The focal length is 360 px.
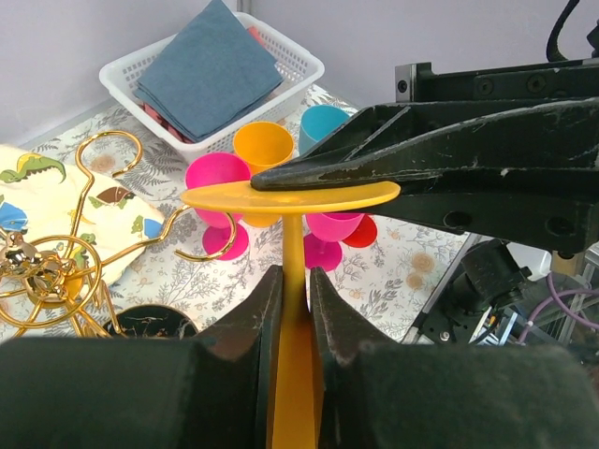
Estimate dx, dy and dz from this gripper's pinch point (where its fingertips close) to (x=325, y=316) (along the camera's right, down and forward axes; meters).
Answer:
(0.010, 0.004, -0.056)

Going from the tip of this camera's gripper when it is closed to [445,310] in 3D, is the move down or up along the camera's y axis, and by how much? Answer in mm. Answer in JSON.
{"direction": "down", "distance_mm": 108}

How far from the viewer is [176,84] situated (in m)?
0.65

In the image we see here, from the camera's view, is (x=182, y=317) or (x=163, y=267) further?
(x=163, y=267)

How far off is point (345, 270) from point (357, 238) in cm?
6.4

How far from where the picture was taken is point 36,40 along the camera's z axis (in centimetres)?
58.6

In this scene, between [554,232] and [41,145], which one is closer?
[554,232]

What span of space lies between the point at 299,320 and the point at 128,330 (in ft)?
1.45

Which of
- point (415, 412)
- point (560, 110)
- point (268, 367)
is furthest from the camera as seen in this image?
point (560, 110)

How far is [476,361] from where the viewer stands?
3.3cm

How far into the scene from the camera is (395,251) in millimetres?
627

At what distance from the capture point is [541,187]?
0.407ft

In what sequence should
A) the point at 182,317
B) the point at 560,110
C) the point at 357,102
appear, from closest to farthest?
the point at 560,110
the point at 182,317
the point at 357,102

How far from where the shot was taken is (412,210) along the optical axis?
0.465 ft

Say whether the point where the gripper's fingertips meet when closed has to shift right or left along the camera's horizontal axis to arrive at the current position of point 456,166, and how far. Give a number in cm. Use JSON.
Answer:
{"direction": "right", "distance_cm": 5.8}

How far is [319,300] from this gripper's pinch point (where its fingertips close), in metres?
0.04

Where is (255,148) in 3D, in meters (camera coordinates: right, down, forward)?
(-0.070, -0.121, 0.541)

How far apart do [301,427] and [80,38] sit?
75.9cm

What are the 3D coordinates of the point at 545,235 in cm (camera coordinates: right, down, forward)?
(8.5, 0.2, 12.6)

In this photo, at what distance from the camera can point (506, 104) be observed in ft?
0.43

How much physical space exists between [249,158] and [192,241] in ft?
0.55

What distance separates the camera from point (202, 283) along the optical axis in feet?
1.82

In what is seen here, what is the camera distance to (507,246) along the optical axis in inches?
18.58

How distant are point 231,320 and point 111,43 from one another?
0.79 meters

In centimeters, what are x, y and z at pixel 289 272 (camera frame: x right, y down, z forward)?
(-0.4, 1.5, 12.9)

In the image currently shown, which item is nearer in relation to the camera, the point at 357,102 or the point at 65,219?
the point at 65,219

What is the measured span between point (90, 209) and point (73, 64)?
0.968 ft
